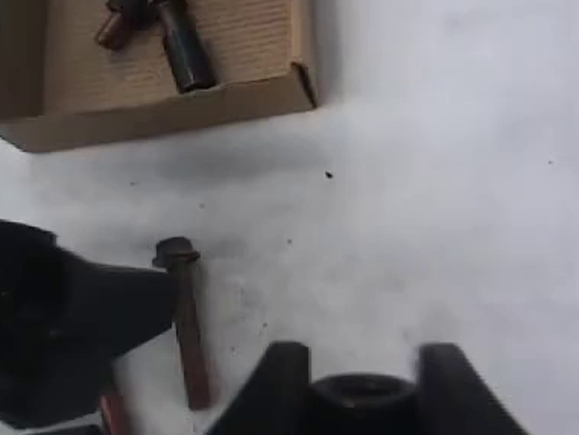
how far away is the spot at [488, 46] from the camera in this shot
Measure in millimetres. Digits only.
343
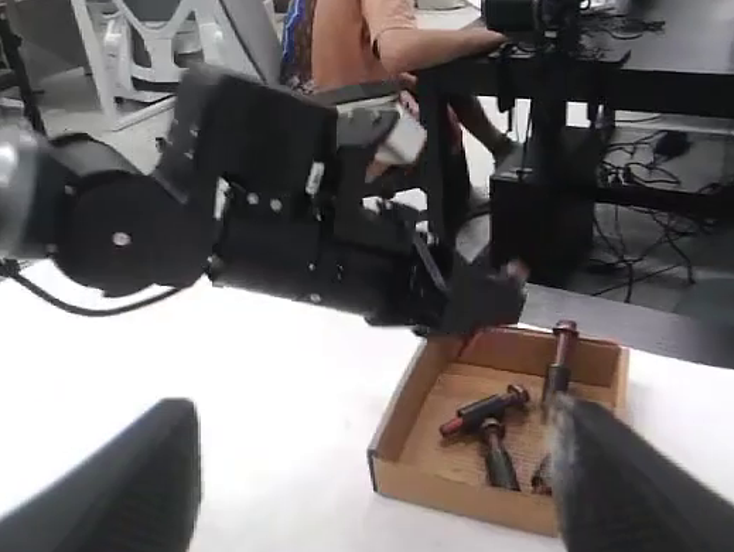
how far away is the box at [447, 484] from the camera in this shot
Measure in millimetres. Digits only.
452
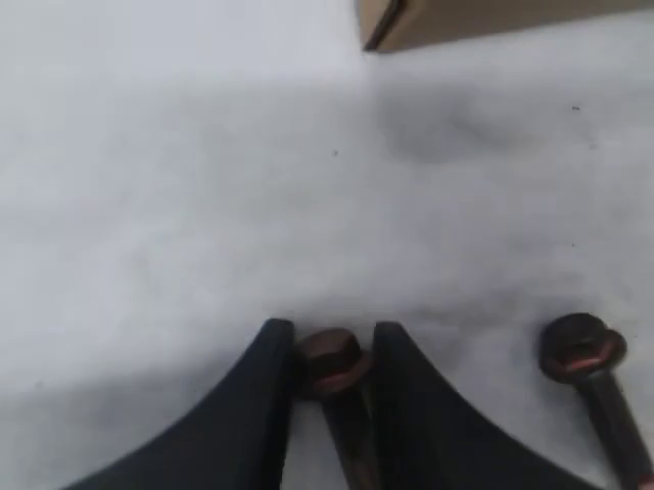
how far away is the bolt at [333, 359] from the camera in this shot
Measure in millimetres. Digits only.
110
